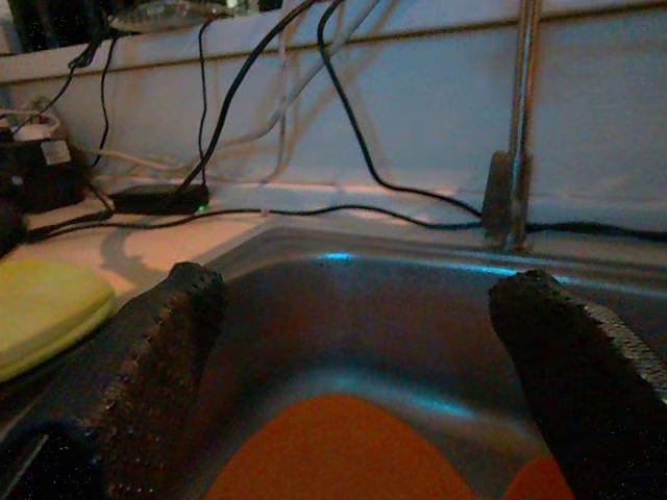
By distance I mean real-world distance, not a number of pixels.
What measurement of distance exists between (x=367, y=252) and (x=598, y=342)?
352 millimetres

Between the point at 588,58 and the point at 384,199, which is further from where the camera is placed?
the point at 384,199

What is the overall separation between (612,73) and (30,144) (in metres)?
0.74

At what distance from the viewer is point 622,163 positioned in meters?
0.38

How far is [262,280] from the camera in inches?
16.22

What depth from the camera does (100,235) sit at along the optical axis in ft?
1.69

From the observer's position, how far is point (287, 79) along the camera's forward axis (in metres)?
0.47

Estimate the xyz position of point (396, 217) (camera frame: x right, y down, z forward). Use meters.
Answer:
(0.069, -0.031, 0.478)

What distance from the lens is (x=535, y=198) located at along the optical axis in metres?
0.42

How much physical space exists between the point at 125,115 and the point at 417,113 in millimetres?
441

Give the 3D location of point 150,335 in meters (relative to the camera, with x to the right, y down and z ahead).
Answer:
(-0.029, 0.014, 0.065)

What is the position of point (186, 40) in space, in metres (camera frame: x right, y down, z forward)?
(-0.184, -0.251, 0.512)

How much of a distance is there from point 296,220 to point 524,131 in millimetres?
271

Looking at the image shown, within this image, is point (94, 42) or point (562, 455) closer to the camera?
point (562, 455)

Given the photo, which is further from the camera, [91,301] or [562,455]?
[91,301]

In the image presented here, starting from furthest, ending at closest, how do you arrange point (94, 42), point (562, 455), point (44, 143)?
point (44, 143) > point (94, 42) > point (562, 455)

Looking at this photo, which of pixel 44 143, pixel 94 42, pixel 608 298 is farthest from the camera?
pixel 44 143

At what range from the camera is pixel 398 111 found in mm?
436

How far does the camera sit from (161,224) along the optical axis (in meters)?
0.53

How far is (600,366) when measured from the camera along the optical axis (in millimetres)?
67

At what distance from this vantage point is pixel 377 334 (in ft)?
1.42

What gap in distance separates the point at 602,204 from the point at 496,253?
11.5 cm

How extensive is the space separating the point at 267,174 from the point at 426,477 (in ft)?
1.27
